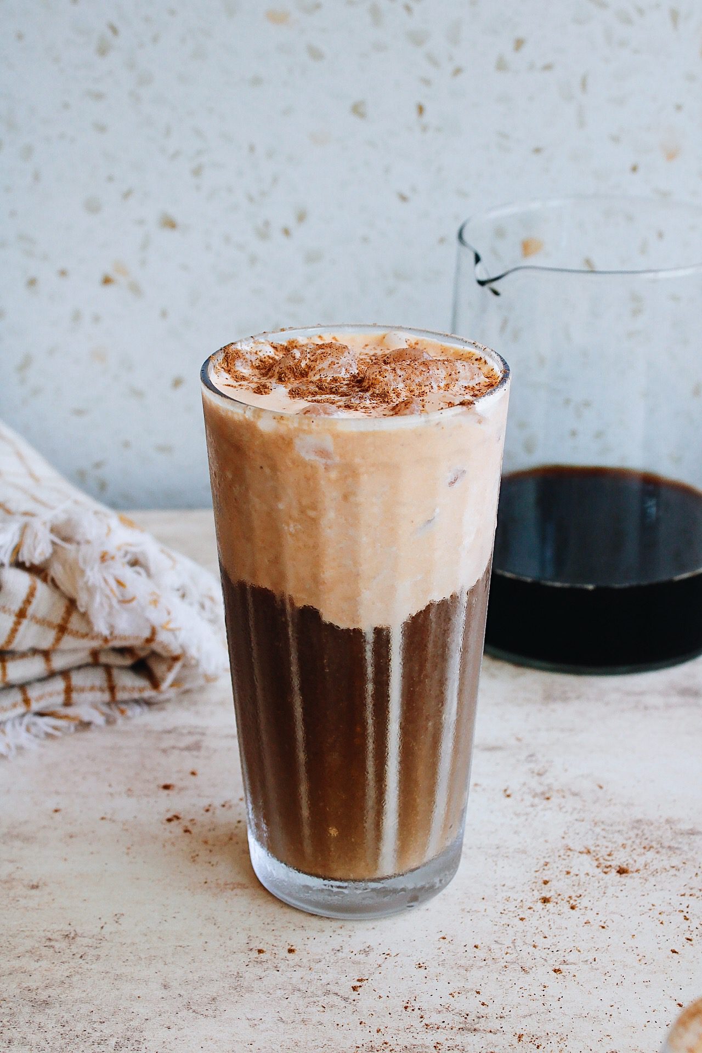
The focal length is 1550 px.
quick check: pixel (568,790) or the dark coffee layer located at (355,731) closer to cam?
the dark coffee layer located at (355,731)
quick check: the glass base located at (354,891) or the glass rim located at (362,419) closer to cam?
the glass rim
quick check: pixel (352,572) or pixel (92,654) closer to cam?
pixel (352,572)
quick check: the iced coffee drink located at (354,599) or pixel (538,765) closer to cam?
the iced coffee drink located at (354,599)
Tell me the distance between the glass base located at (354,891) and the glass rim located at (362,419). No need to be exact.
roughly 147 mm
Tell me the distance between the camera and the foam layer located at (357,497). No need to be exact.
roughly 406 mm
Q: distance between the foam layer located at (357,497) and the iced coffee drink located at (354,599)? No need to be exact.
roughly 30 mm
